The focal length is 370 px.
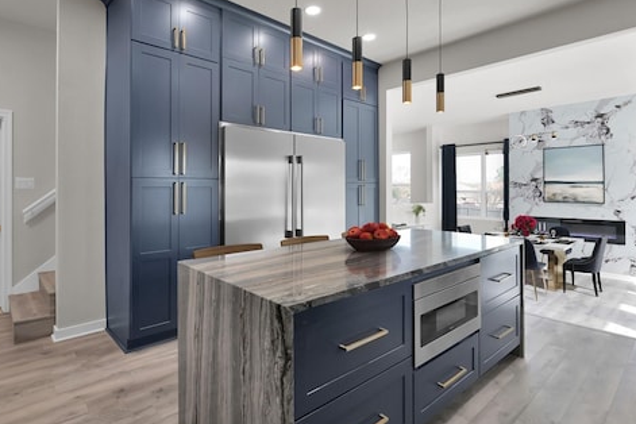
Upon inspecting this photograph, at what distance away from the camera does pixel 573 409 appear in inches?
89.5

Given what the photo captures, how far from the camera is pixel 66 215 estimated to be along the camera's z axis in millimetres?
2827

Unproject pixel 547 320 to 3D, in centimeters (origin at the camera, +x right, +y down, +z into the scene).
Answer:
(214, 101, 382)

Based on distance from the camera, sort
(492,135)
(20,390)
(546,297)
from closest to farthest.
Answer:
(20,390) < (546,297) < (492,135)

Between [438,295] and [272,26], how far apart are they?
296cm

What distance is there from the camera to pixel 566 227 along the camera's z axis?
6.79 m

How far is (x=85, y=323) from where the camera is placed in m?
2.98

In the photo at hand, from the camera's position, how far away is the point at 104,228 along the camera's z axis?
3.03m

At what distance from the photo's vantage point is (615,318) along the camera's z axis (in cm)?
402

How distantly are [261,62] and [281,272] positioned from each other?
252cm

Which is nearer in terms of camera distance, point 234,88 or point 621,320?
point 234,88

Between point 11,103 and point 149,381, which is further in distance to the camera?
point 11,103

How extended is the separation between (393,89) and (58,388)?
15.1ft

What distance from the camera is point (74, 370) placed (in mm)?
2426

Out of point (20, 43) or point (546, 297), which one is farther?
point (546, 297)

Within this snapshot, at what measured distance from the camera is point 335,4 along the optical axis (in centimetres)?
326

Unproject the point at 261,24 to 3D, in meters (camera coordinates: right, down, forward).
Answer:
(-0.56, -1.83, 3.44)

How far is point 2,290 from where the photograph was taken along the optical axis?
3401 mm

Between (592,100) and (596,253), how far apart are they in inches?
114

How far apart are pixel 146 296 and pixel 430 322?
2061 mm

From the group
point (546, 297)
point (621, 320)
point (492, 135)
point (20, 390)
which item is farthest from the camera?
point (492, 135)

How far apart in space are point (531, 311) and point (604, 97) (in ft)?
13.9

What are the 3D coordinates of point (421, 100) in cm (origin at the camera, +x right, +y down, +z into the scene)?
(175, -193, 644)
